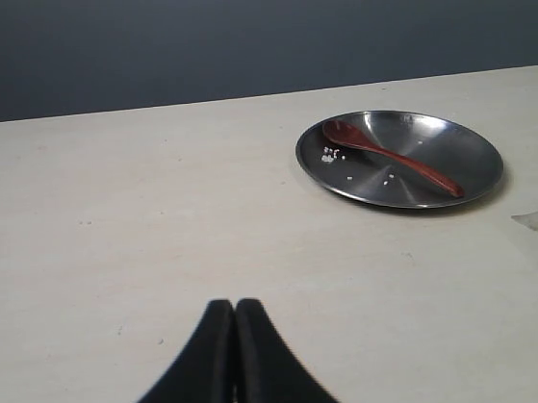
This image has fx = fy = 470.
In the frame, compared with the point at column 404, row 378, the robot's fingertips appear higher.
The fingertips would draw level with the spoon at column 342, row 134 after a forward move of 42 centimetres.
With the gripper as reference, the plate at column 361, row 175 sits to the right.
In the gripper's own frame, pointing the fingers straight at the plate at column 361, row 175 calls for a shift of 13 centimetres right and 6 centimetres down.
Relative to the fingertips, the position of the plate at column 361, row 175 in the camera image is higher.
